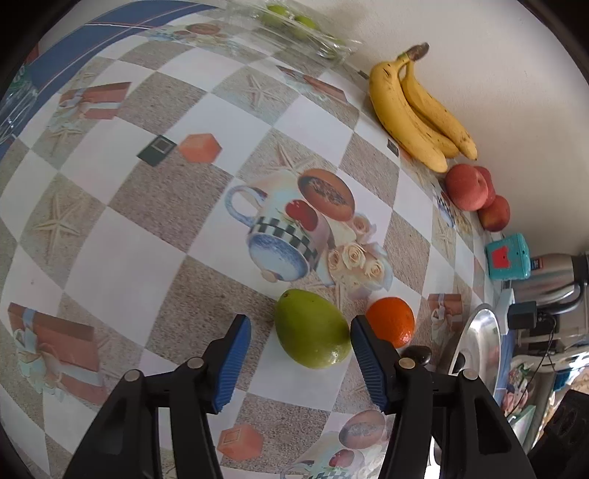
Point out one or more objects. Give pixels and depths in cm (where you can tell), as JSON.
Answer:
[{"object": "metal kettle", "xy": [548, 280]}, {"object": "dark plum", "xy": [418, 354], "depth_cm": 16.3}, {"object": "green fruit", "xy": [311, 328], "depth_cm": 11.4}]

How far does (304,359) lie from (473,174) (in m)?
0.33

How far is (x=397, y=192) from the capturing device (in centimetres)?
21.2

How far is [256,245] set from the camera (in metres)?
0.14

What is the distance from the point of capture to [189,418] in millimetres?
49

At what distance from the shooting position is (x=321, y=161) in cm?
17.7

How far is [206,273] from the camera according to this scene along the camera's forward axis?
12.5 centimetres

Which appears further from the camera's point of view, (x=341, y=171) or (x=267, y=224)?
(x=341, y=171)

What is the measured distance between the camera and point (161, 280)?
112mm

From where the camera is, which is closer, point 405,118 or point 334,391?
point 334,391

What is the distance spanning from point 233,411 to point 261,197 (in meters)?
0.14

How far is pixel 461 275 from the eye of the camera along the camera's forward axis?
25.1 centimetres

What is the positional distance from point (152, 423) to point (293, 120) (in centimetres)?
22.3

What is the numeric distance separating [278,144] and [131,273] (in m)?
0.14

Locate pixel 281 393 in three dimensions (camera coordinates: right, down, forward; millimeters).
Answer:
(-11, 86, 128)

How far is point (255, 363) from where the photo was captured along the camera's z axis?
12.6cm

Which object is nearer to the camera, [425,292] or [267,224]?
[267,224]

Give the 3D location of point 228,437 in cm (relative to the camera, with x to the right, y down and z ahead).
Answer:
(-4.4, 11.3, 10.5)
